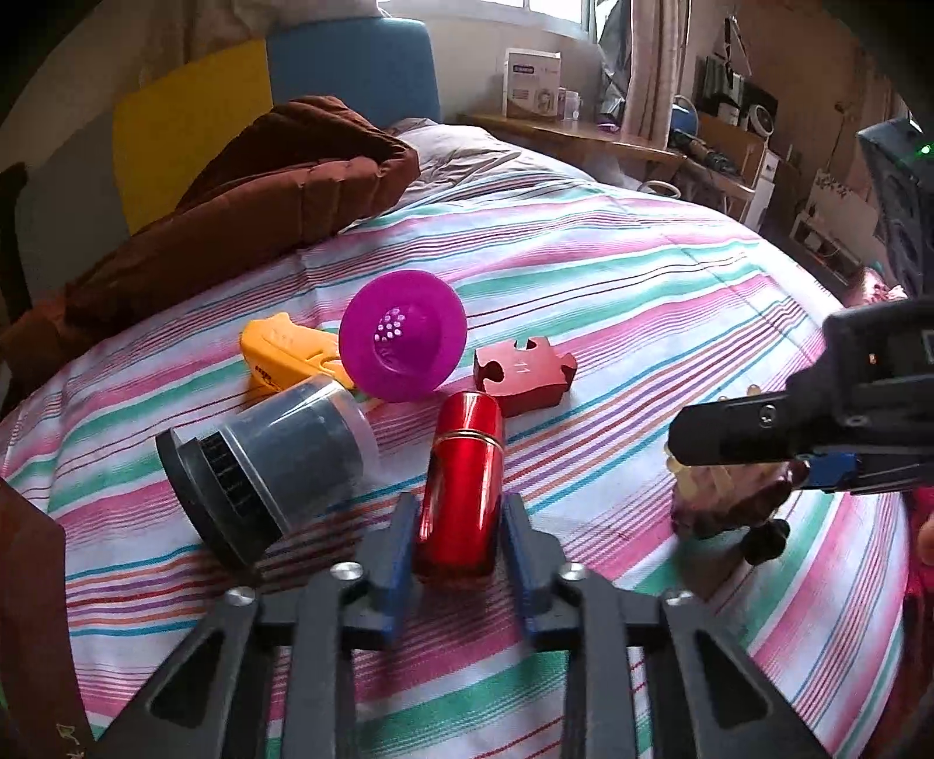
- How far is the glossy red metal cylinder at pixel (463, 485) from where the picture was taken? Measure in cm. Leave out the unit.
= 10.9
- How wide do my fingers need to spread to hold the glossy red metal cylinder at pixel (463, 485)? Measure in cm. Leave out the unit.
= 2.5
